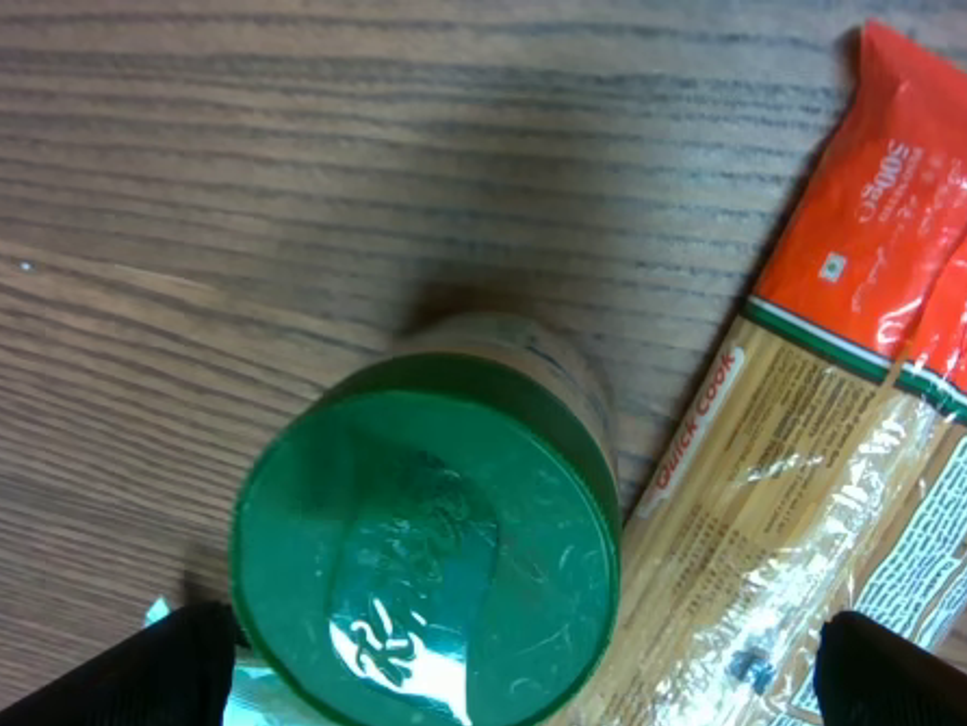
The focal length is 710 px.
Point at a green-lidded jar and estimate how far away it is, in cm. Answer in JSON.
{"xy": [428, 519], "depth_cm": 11.0}
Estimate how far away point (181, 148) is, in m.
0.19
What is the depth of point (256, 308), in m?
0.20
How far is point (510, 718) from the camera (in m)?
0.12
